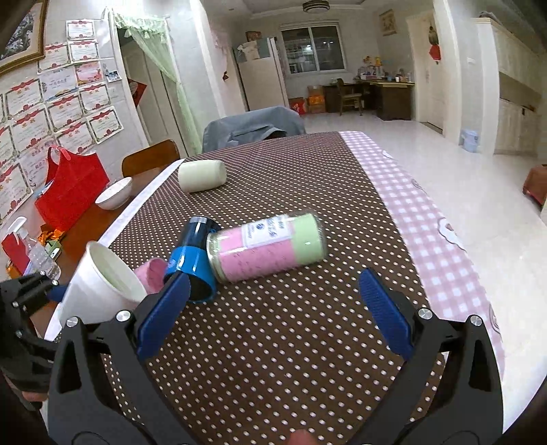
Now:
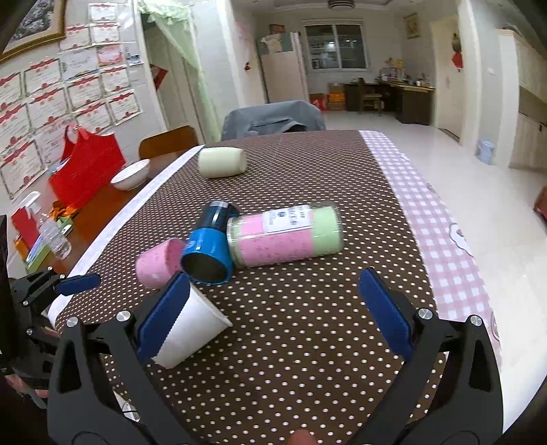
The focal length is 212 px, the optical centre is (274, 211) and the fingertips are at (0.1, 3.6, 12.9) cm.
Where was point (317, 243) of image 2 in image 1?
[298, 253]
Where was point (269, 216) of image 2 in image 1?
[248, 230]
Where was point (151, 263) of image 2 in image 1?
[136, 284]
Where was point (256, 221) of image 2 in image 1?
[235, 235]
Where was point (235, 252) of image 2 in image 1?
[217, 268]
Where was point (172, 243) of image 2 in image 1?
[155, 263]
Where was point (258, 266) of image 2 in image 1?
[242, 280]
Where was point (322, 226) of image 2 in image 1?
[303, 235]
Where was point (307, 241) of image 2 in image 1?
[287, 252]
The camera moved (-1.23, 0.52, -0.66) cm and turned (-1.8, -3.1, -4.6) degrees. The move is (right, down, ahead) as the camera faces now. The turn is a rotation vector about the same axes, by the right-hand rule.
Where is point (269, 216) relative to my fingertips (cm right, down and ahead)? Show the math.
Match in image 1: (248, 230)
Lens distortion: too large to triangulate
Depth by eye ~ 24.6 cm
Right of the camera = (x - centre x) * depth / focal length = (269 - 274) * 24.6 / 212 = -0.6 cm
Down from the camera = (y - centre y) * depth / focal length = (216 - 211) * 24.6 / 212 = 0.6 cm
From the fingertips = (right, down, depth) - fingertips = (-0.6, 0.6, 24.6) - (0.1, 3.6, 12.9) = (-0.7, -3.0, 11.7) cm
Between the fingers? no
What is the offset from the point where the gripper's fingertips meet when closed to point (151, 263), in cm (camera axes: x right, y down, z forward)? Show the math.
Match in image 1: (136, 284)
Lens distortion: too large to triangulate
Depth by eye ~ 22.6 cm
Right of the camera ~ -15.3 cm
Down from the camera ~ 6.4 cm
From the fingertips = (right, down, depth) - fingertips = (-15.3, 6.4, 22.6) - (0.1, 3.6, 12.9) = (-15.4, 2.8, 9.7) cm
Between the fingers? no
